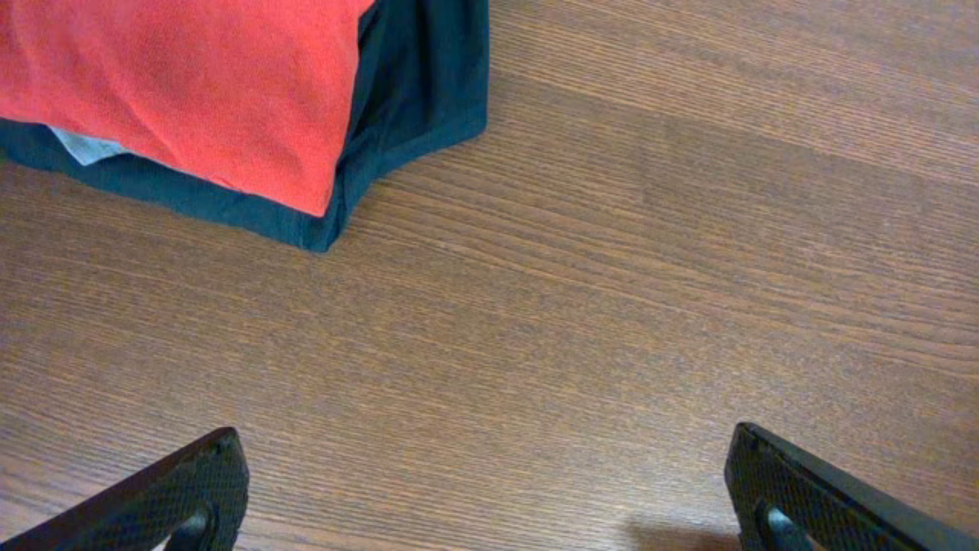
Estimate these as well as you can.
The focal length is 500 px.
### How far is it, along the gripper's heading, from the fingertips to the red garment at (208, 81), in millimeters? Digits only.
101

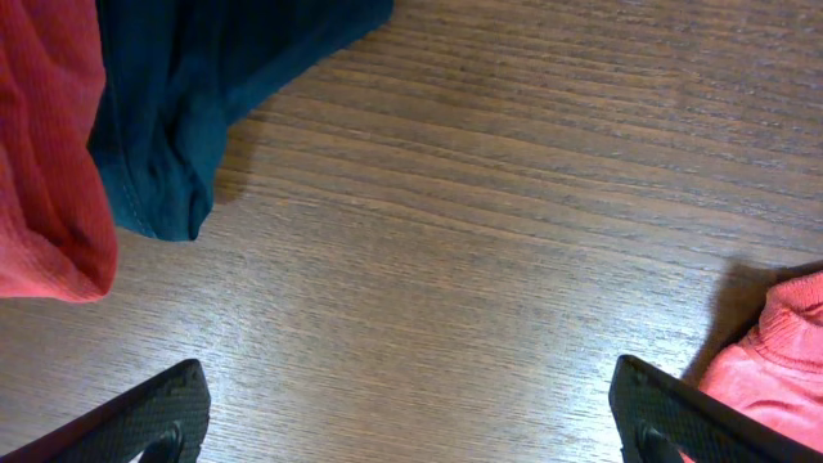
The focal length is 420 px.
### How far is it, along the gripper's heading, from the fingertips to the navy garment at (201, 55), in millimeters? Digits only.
60

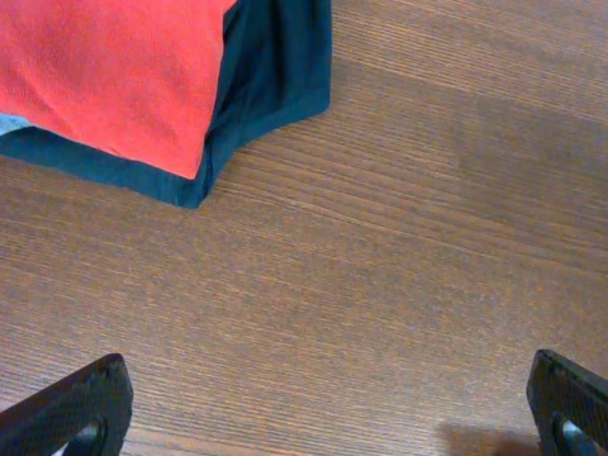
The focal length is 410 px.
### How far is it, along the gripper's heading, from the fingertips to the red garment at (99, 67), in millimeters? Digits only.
100

